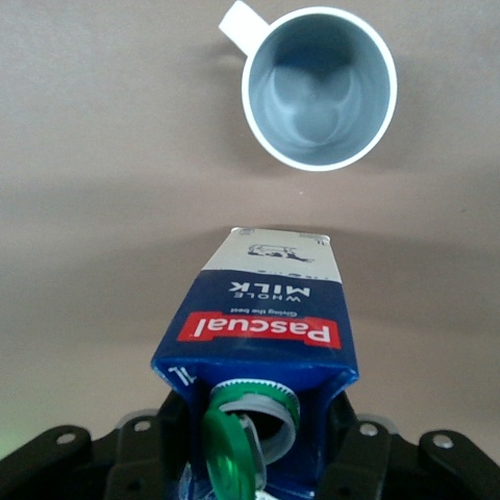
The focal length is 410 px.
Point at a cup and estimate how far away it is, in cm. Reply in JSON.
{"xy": [319, 78], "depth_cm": 29.4}
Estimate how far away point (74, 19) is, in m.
0.290
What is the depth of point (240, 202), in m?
0.331
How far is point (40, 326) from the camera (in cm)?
37.7
